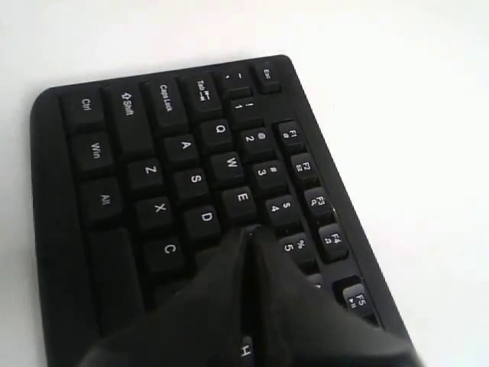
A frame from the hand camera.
hmm, the keyboard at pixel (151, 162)... left of my hand or right?
Answer:
left
remaining fingertip advance to the keyboard? Round it.
Answer:
about 0.06 meters
